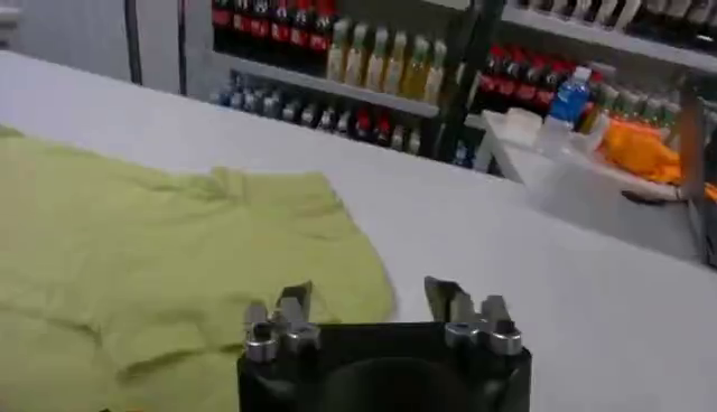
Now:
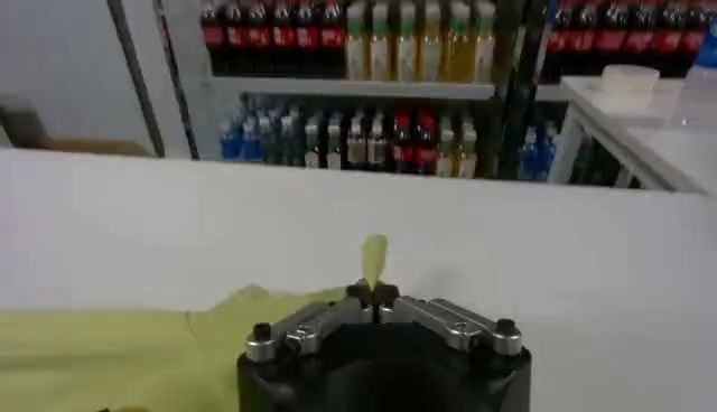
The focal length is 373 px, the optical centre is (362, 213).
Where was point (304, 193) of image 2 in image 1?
[284, 136]
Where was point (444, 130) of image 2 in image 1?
[395, 135]
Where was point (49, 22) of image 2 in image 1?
out of view
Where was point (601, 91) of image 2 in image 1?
[504, 124]
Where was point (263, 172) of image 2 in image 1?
[258, 121]
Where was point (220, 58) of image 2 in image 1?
[222, 37]
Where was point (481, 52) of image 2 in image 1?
[432, 79]
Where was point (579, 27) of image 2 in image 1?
[506, 77]
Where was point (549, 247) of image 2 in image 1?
[418, 187]
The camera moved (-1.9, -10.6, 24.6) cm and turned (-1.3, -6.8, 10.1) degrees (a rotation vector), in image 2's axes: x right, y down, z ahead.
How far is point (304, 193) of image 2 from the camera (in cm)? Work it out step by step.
Match in image 1: (284, 136)
Lens distortion: small
Corrected for the turn = (284, 136) rotated by (1.3, 6.8, -10.1) degrees = (316, 140)
Parallax in y = 140 - 193 = -53 px
Pixels from centre = 140 - 213 = -73 px
Depth = (focal length × move down - pixels from centre × move ahead) / parallax = (373 × (-10.6) - (-73) × 24.6) / (-53) = (-3953.8 - (-1795.8)) / (-53) = -2158 / (-53) = 40.7 cm
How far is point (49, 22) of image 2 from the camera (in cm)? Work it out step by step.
Match in image 1: out of view, so can't triangulate
Depth ≈ 167.9 cm
